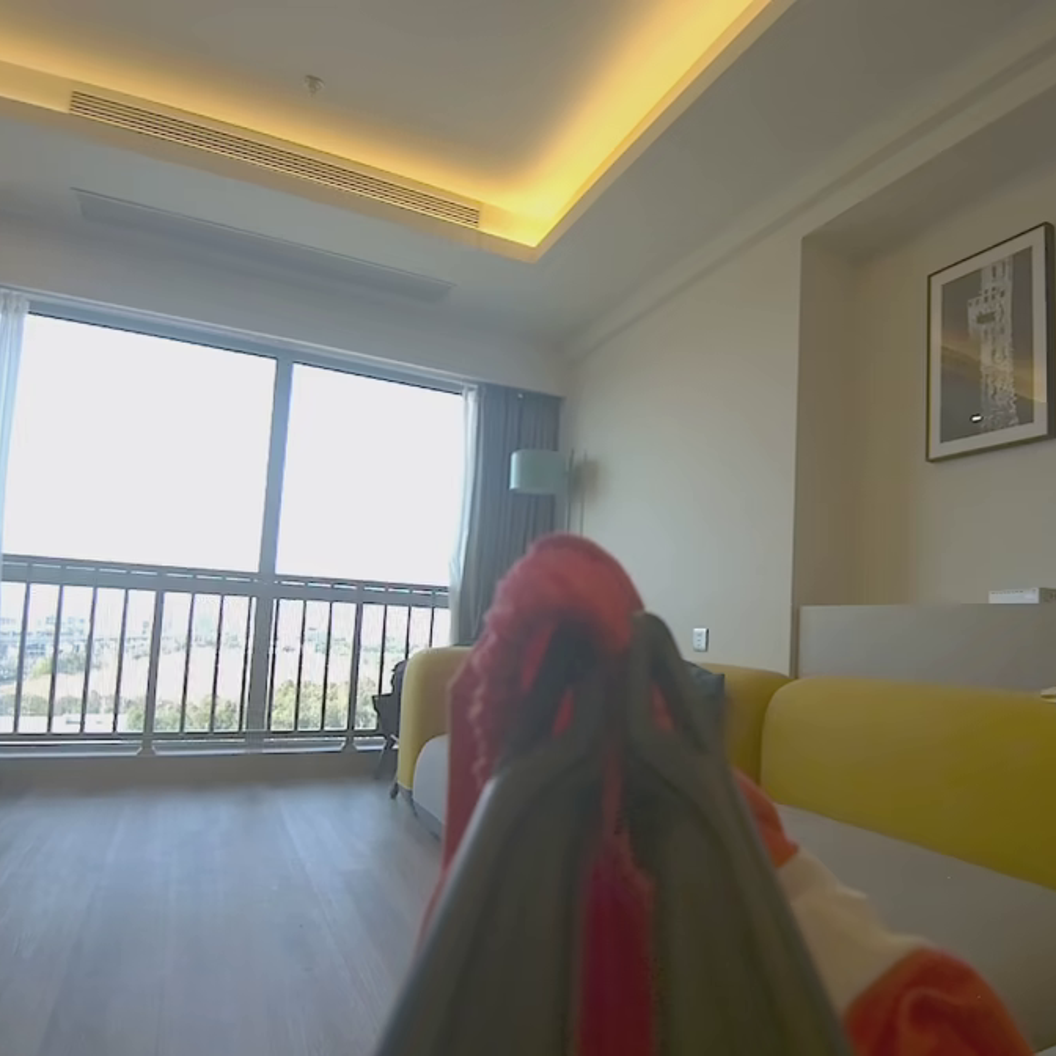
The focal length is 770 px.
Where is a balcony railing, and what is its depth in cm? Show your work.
Location: (161, 654)
Edge pixels: (219, 742), (227, 570)
Apparent size = sqrt((227 - 219)**2 + (742 - 570)**2) = 172 px
Actual size ~ 69.7 cm
Depth = focal length * actual size / apparent size = 770 * 69.7 / 172 = 312.0 cm
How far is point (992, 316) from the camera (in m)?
2.11
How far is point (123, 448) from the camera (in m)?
3.01
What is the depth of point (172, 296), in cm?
297.8
